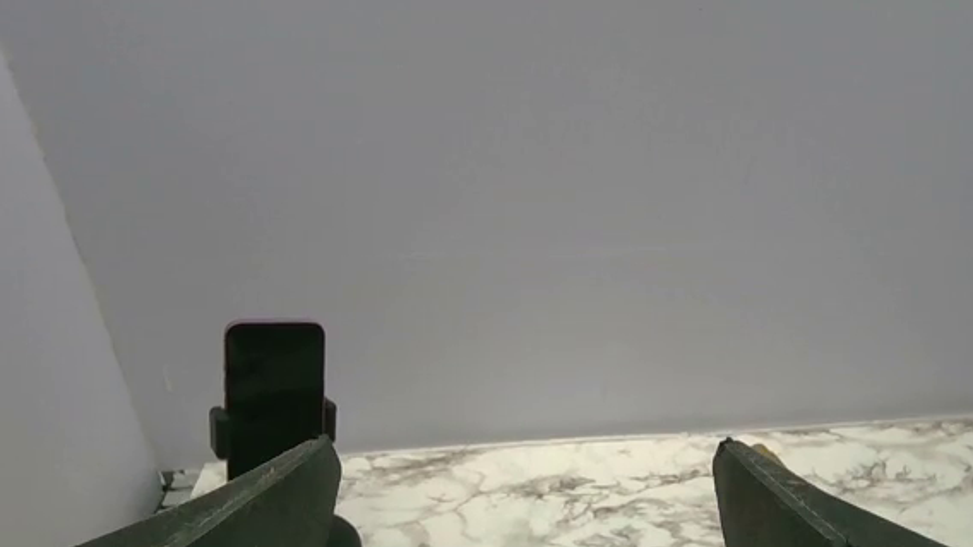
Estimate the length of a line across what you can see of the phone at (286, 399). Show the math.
True span: about 6.9 cm
Endpoints: (225, 399), (324, 399)
Span in pixels = 324 - 225 = 99 px
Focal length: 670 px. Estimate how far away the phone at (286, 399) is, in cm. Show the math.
Depth = focal length * true span / span in pixels = 670 * 6.9 / 99 = 46.7 cm
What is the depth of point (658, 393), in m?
0.816
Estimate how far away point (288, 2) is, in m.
0.558
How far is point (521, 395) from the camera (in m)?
0.788
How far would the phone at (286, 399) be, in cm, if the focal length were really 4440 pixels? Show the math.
Depth = focal length * true span / span in pixels = 4440 * 6.9 / 99 = 309.5 cm
